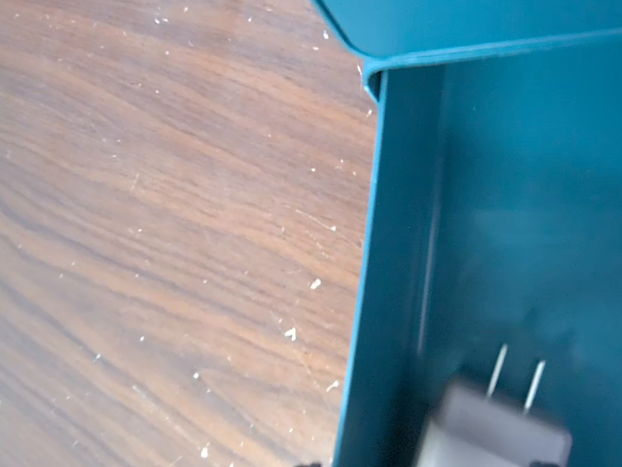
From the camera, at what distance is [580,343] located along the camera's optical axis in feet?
0.410

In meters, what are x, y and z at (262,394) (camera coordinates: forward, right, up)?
(0.186, -0.020, -0.067)

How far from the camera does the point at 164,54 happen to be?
0.267 metres

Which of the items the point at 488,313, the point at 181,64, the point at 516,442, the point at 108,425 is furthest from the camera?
the point at 181,64

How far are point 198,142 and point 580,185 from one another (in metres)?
0.190

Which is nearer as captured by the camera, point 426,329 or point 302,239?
point 426,329

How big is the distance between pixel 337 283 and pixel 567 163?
0.344 ft

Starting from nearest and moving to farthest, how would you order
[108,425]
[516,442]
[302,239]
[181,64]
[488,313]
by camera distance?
[516,442] < [488,313] < [302,239] < [108,425] < [181,64]

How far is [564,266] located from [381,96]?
0.088 m

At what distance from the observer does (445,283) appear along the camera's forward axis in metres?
0.153

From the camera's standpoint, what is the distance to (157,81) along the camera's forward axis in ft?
0.868

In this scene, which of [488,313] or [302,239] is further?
[302,239]

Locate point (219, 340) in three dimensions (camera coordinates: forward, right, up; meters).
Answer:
(0.204, -0.041, -0.048)

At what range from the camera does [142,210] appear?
0.811 ft

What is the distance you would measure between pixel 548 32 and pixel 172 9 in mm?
246

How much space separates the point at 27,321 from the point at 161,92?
0.144m

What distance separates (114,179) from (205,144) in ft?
0.205

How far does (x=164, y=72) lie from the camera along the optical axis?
26.4cm

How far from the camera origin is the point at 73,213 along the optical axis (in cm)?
27.2

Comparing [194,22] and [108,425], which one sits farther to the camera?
[194,22]

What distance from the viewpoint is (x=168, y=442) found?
206 mm

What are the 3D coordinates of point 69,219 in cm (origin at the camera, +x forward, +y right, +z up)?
(27.3, -13.5, 0.6)

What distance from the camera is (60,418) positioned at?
24.1 centimetres
